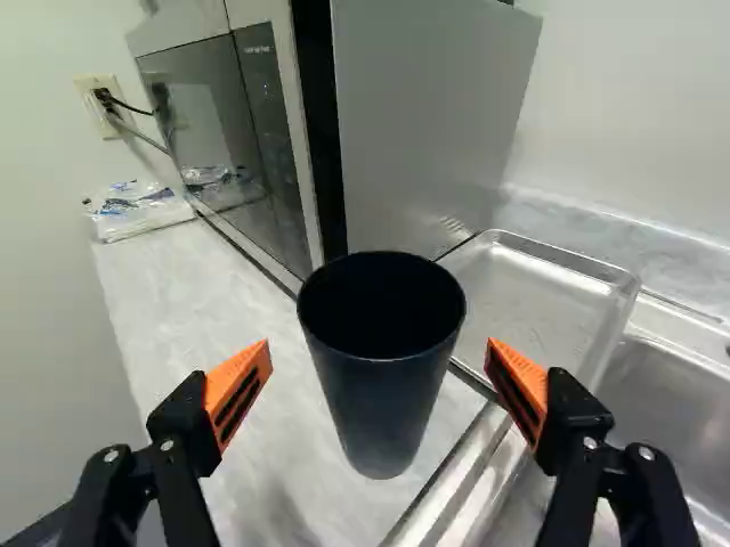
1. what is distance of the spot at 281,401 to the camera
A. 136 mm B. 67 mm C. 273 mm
C.
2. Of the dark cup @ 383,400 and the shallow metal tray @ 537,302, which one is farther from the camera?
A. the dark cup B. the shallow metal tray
B.
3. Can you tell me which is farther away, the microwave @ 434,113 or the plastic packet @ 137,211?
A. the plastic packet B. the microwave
A.
